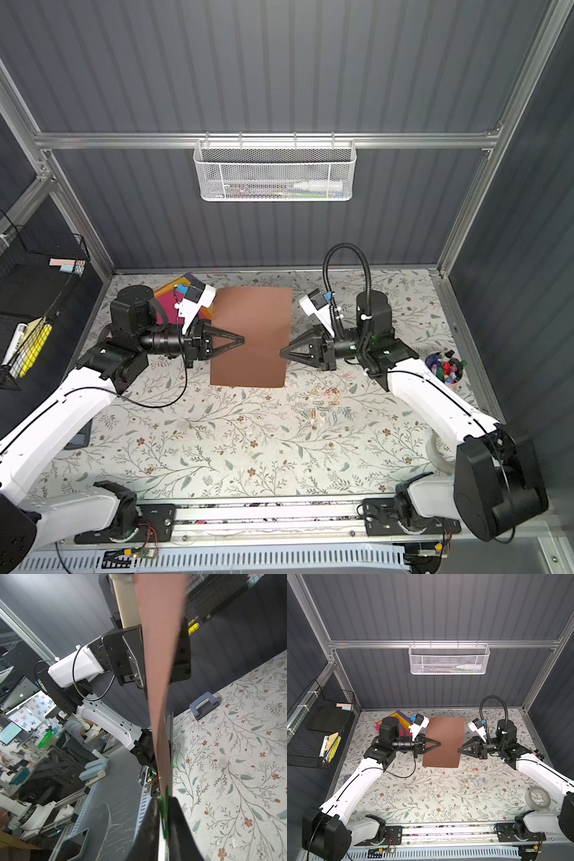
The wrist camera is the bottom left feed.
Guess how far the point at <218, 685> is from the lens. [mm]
Roughly 692 millimetres
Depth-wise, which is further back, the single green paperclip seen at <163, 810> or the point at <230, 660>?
The point at <230, 660>
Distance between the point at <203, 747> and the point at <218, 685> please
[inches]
Roughly 13.1 inches
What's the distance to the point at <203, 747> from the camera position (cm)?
Roughly 50.1 centimetres
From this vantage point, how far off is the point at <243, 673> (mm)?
Roughly 643 millimetres
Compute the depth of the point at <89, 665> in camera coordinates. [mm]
Roughly 380 millimetres
